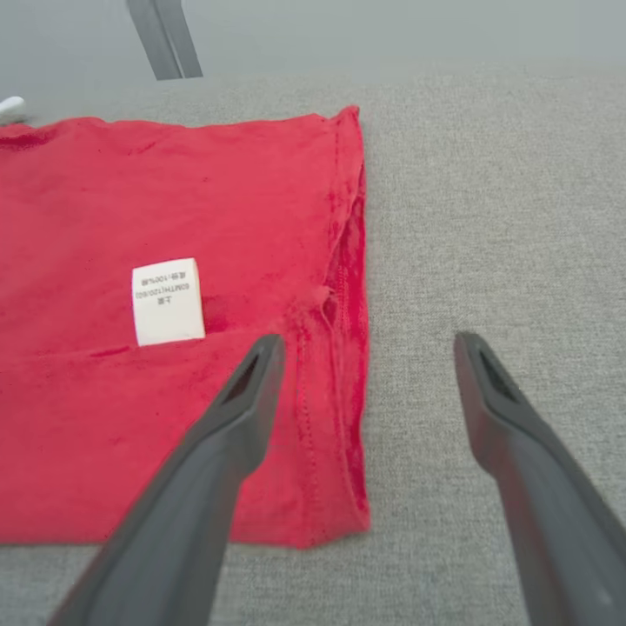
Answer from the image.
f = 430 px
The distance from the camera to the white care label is 17.1 cm.
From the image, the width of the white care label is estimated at 2.7 cm.
